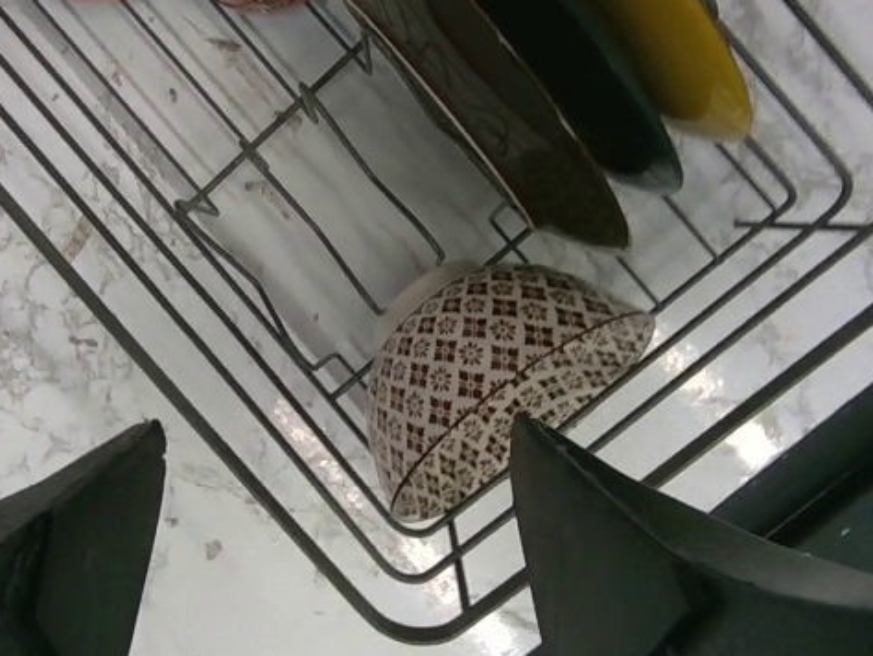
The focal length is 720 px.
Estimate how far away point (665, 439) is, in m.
0.333
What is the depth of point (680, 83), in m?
0.207
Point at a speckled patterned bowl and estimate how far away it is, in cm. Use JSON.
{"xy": [514, 339], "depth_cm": 21.9}
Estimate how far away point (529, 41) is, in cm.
18.9
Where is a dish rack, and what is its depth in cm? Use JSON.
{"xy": [794, 233], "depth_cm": 31.9}
